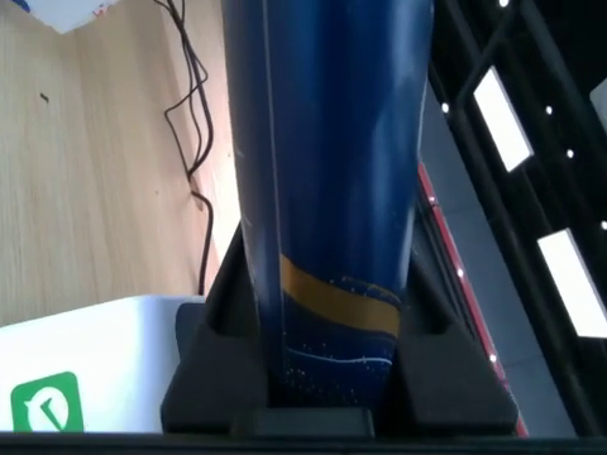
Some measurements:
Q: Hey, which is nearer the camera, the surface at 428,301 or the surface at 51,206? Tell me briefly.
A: Looks like the surface at 428,301.
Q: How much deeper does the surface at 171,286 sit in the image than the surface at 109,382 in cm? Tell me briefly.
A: The gap is 20.2 cm.
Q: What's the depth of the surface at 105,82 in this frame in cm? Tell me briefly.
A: It's roughly 29.8 cm from the lens.
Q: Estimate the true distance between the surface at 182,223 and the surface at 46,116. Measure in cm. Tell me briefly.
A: It comes to 19.8 cm.
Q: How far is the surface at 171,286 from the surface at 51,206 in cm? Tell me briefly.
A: I'd say 14.0 cm.
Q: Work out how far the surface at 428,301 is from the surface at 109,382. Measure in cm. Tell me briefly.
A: Looks like 8.7 cm.
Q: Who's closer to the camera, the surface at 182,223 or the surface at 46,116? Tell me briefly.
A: The surface at 46,116 is nearer.
